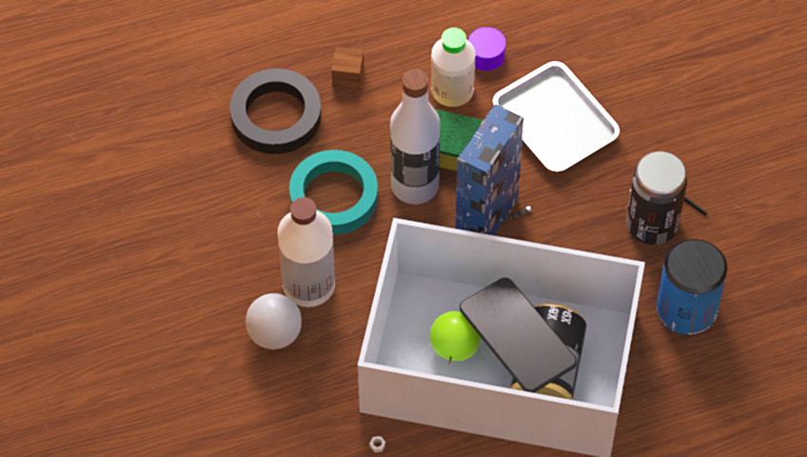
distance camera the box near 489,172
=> About 2.74 m.
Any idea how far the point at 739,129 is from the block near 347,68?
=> About 0.50 m.
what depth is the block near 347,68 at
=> About 2.99 m.
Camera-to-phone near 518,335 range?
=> About 2.74 m.
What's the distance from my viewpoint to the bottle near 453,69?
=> About 2.93 m.
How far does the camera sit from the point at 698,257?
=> About 2.76 m.
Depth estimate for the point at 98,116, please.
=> About 3.00 m.
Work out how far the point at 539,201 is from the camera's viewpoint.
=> About 2.93 m.
